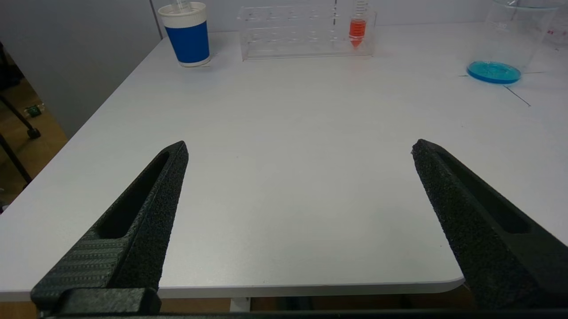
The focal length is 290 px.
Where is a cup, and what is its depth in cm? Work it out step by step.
Location: (186, 21)
Edge pixels: (169, 37), (207, 32)
Span in the image = √((207 - 169)² + (37 - 32)²) = 38 px
Real span ≈ 6.6 cm
Depth = focal length · real span / span in the image = 290 · 6.6 / 38 = 50.4 cm
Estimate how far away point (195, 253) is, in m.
0.241
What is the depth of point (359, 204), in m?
0.271
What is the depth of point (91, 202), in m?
0.290
